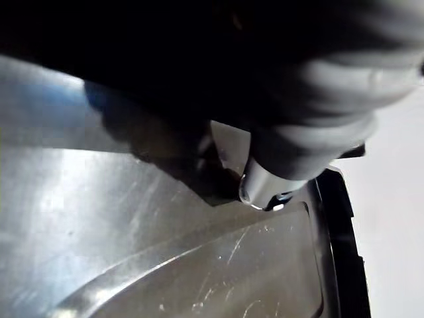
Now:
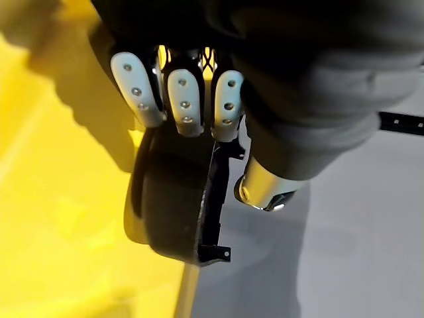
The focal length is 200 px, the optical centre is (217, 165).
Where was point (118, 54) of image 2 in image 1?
moved
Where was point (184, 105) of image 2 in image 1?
moved
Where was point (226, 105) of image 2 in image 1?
moved
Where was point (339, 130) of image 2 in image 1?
on the gripper
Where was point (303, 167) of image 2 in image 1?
on the gripper
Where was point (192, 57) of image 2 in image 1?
moved
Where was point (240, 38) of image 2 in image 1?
on the gripper
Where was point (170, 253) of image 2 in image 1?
out of view
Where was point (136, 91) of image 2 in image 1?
moved
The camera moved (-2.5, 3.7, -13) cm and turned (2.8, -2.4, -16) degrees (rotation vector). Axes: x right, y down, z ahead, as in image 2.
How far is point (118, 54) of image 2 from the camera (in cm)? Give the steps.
Match in image 1: it moved, so can't triangulate
Depth ≈ 7.9 cm
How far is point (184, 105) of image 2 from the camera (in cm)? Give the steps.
Match in image 1: it moved, so can't triangulate
Depth ≈ 10.1 cm
